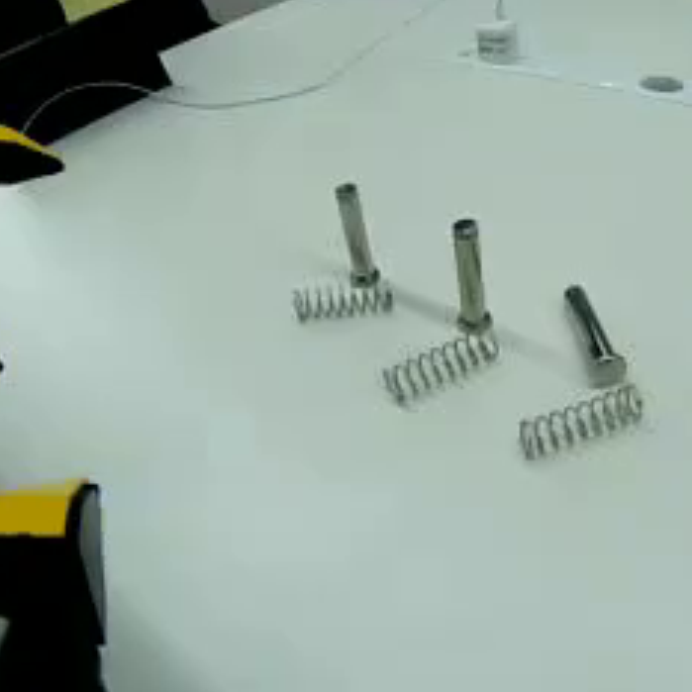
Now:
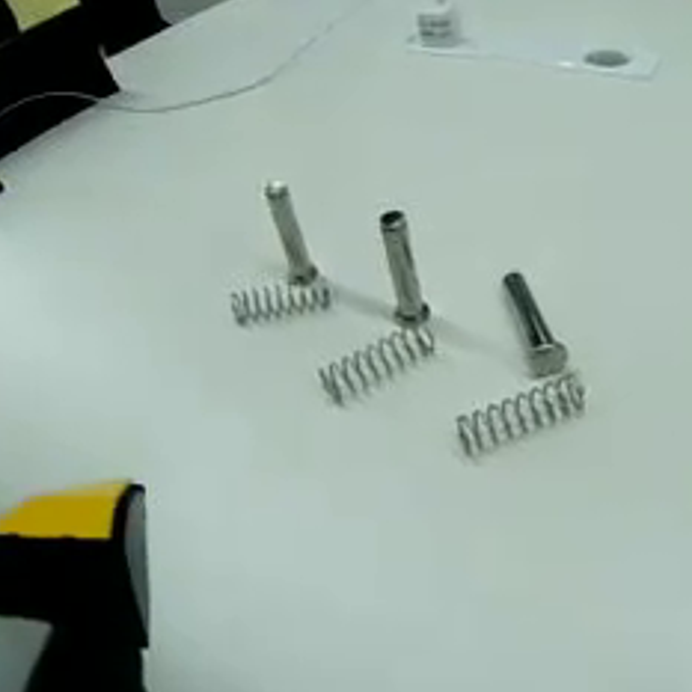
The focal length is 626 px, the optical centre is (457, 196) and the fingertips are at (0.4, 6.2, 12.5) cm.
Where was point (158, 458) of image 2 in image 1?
[203, 453]
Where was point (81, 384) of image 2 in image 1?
[134, 373]
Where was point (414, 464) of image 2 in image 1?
[471, 468]
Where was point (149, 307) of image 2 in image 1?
[206, 300]
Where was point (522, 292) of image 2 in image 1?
[583, 305]
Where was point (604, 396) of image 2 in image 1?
[663, 408]
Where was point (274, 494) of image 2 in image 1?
[330, 491]
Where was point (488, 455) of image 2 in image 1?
[548, 461]
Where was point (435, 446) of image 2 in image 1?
[494, 451]
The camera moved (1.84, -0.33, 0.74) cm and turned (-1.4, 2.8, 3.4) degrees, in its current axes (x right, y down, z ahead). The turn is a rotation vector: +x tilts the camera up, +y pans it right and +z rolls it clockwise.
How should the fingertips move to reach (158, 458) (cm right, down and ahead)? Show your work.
In image 1: (203, 453)
Lens distortion: too large to triangulate
Depth ≈ 23.3 cm
Right of the camera ≈ -13.0 cm
Down from the camera ≈ 11.4 cm
Offset = (right, down, depth) − fingertips = (-13.0, 11.4, 23.3) − (0.4, 6.2, 12.5) = (-13.4, 5.2, 10.8) cm
Between the fingers? no
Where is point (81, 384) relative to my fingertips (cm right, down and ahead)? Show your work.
In image 1: (134, 373)
Lens distortion: too large to triangulate
Depth ≈ 27.3 cm
Right of the camera ≈ -19.6 cm
Down from the camera ≈ 9.8 cm
Offset = (right, down, depth) − fingertips = (-19.6, 9.8, 27.3) − (0.4, 6.2, 12.5) = (-20.0, 3.6, 14.8) cm
Between the fingers? no
